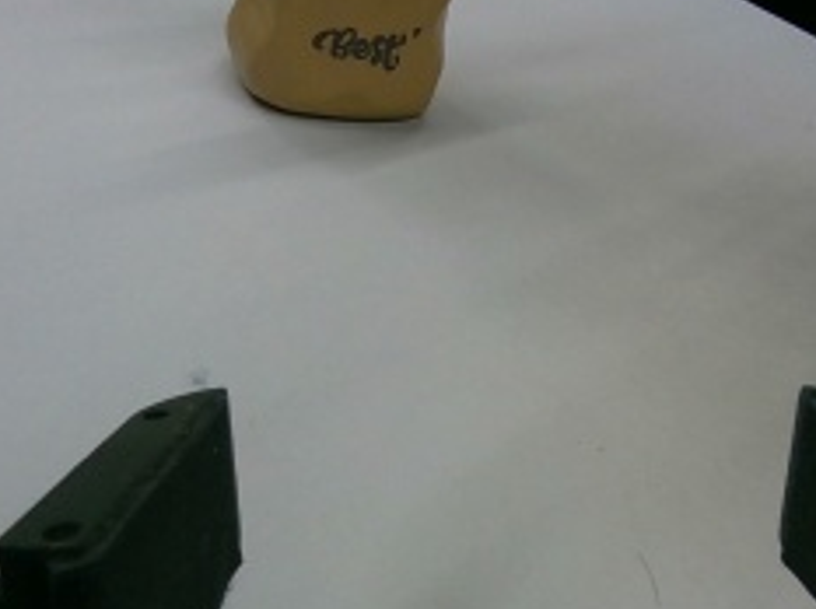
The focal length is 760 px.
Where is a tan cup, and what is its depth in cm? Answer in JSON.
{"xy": [334, 26], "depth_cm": 26.5}
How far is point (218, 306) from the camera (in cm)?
21.2
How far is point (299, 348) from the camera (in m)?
0.207
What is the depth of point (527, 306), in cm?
24.5
